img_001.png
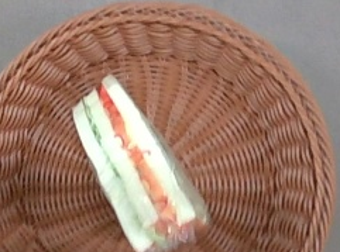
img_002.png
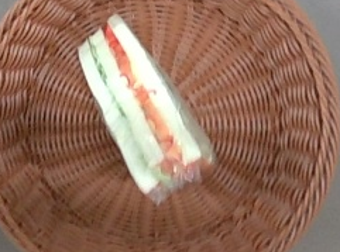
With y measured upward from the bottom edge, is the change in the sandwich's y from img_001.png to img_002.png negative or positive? positive
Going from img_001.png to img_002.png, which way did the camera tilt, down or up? down
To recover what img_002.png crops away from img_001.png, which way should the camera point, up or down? up
